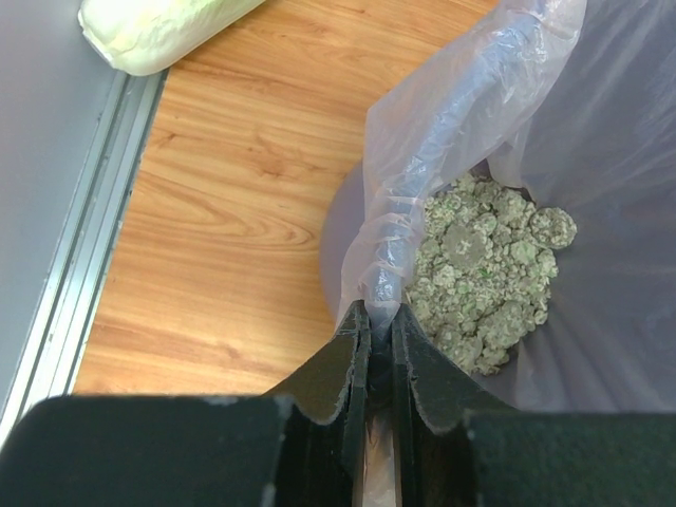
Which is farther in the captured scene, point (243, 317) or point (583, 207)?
point (243, 317)

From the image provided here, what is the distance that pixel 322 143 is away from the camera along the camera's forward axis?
17.23 inches

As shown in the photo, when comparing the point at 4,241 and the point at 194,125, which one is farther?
the point at 194,125

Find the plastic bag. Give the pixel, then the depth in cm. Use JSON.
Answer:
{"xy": [427, 158], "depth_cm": 12.6}

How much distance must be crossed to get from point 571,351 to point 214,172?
333mm

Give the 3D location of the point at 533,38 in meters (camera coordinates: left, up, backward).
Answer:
(-0.057, 0.063, -0.128)

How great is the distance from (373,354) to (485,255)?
0.299 metres

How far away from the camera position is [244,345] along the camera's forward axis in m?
0.404

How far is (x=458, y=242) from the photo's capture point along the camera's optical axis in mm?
376

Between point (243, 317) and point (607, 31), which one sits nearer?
point (607, 31)

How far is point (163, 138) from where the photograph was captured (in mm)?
421

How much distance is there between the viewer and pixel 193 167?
421mm

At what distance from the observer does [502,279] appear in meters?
0.373

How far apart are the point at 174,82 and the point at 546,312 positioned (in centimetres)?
38.4

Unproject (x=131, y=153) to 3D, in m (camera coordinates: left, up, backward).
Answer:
(0.184, 0.090, -0.432)

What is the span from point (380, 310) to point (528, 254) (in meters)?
0.289

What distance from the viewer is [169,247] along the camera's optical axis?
409 millimetres

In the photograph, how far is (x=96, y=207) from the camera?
0.433 meters
